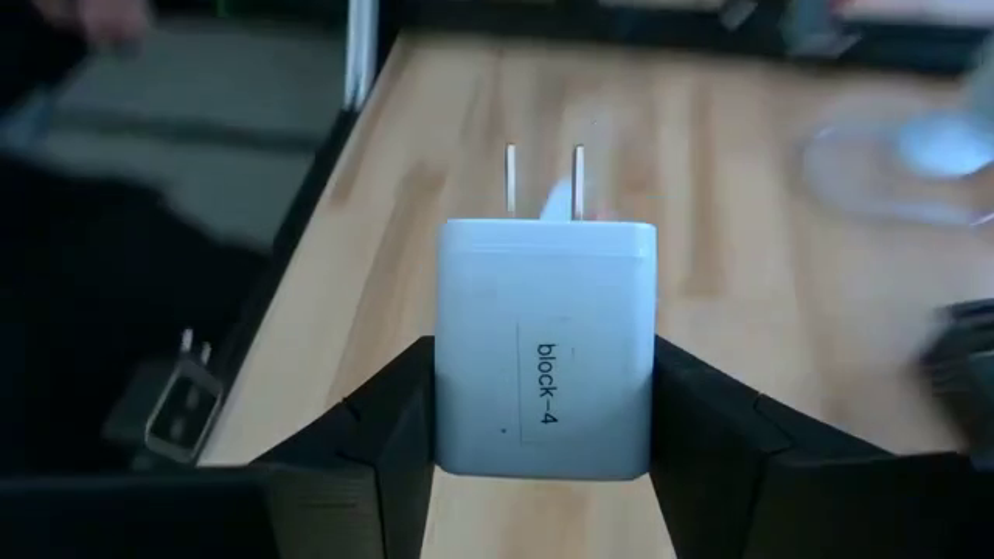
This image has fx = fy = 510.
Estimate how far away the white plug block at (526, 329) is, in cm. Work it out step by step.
Actual span ≈ 3.8 cm
Edges: (437, 326), (654, 335)
Span in pixels = √((654 - 437)² + (335 - 326)²) = 217 px
Distance from the camera = focal length × actual span / span in pixels = 510 × 3.8 / 217 = 8.9 cm
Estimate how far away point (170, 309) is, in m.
0.359
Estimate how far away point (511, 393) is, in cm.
8.8
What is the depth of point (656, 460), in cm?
8.9
